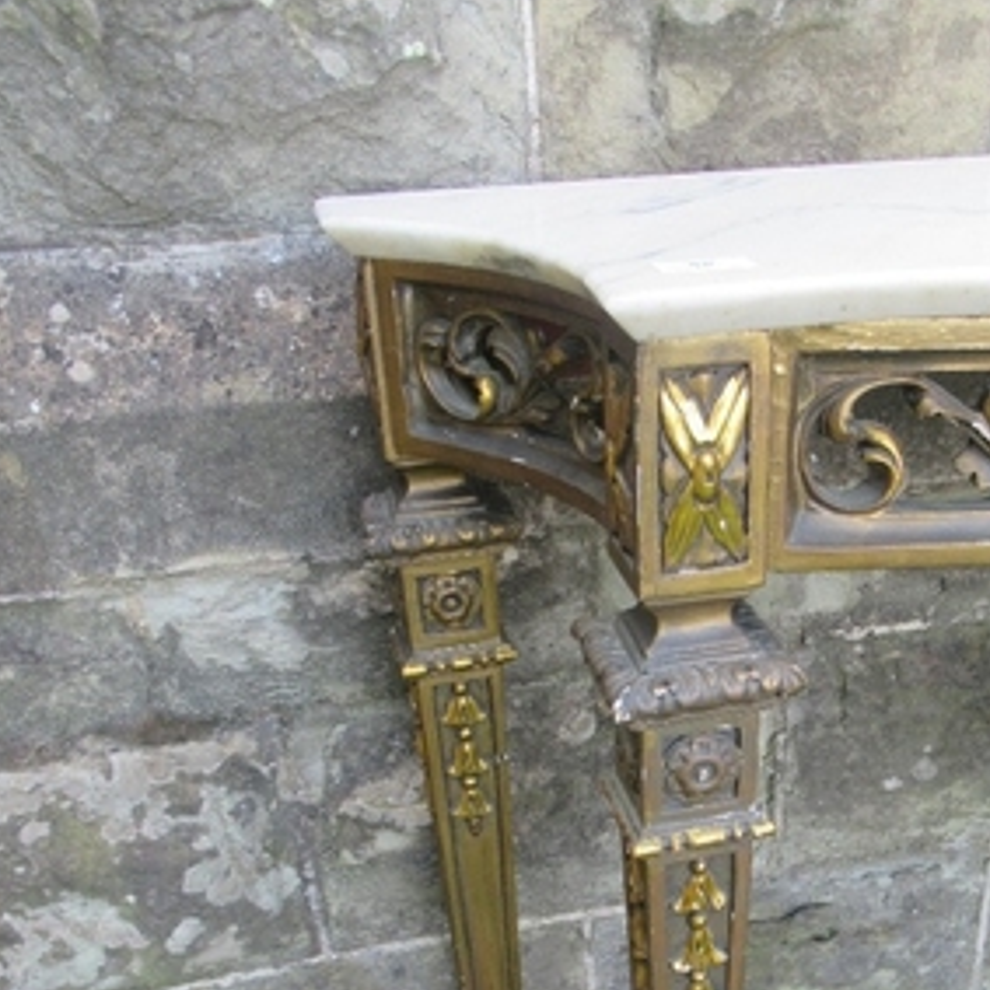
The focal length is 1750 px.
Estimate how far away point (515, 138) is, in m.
1.613
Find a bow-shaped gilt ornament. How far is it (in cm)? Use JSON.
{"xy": [704, 463], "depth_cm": 113.3}
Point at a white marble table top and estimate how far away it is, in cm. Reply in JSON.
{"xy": [858, 239], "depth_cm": 120.1}
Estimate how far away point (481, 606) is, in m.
1.638
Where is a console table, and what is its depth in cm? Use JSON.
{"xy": [739, 481], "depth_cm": 115.2}
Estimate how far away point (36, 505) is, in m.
1.623
